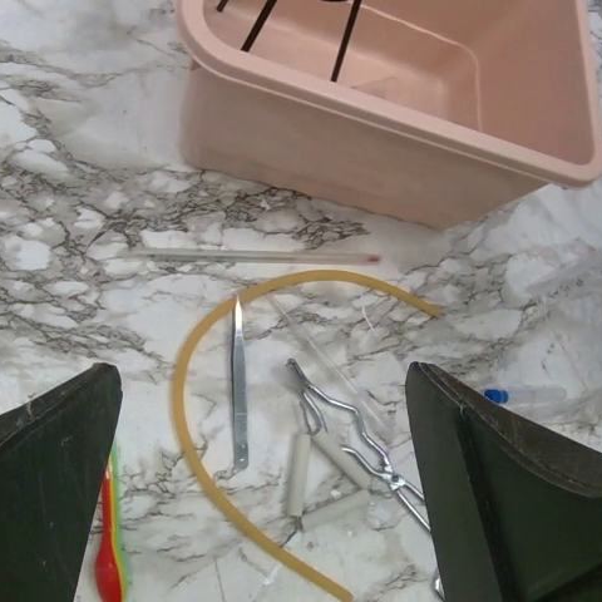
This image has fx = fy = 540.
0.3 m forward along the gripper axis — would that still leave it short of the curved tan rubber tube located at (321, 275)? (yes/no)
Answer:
No
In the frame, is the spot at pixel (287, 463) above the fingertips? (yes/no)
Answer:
No
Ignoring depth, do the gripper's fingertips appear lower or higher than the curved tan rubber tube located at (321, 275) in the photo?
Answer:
Lower
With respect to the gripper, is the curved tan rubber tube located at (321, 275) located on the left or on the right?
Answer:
Right
